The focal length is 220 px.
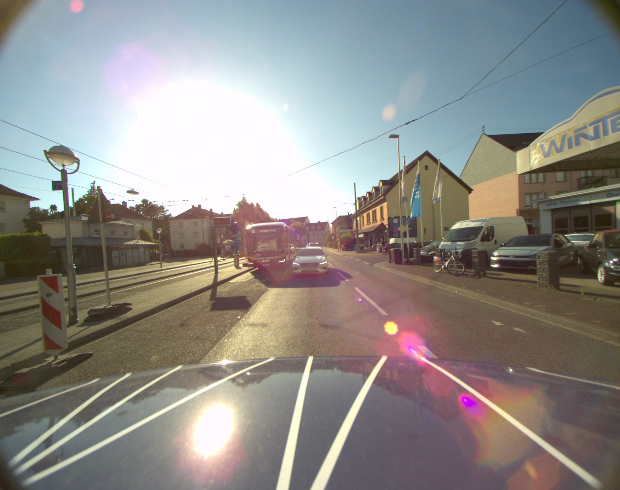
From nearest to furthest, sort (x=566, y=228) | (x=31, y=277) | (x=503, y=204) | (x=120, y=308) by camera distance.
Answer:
(x=120, y=308) → (x=566, y=228) → (x=31, y=277) → (x=503, y=204)

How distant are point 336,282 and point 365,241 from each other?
31567mm

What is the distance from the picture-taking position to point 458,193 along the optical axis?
2906cm

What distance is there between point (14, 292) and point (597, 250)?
24475 mm

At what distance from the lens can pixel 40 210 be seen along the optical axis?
30.8 meters

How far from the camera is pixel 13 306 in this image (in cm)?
813

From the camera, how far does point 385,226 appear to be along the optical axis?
29.6m

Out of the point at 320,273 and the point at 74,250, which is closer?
the point at 320,273

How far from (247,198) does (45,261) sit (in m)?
41.9

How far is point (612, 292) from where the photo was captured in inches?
226

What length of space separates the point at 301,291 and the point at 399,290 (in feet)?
11.5

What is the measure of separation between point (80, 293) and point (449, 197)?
35568 millimetres

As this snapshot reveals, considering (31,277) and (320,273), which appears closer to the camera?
(320,273)

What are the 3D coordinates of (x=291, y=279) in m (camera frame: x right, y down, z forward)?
(-0.96, 1.60, 10.71)

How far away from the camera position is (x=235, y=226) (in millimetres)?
53619

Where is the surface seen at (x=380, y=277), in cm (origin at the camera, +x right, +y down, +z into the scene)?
(348, 148, 1088)

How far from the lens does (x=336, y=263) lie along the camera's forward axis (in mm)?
18023

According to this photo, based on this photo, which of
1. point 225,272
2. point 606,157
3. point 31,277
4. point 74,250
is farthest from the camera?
point 74,250

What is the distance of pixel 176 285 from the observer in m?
10.9

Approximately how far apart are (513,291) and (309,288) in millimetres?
6429

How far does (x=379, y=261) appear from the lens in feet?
62.1

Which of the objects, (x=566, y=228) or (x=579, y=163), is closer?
(x=579, y=163)

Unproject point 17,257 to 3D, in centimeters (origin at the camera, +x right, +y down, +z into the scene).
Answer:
(-2520, 82, 1866)
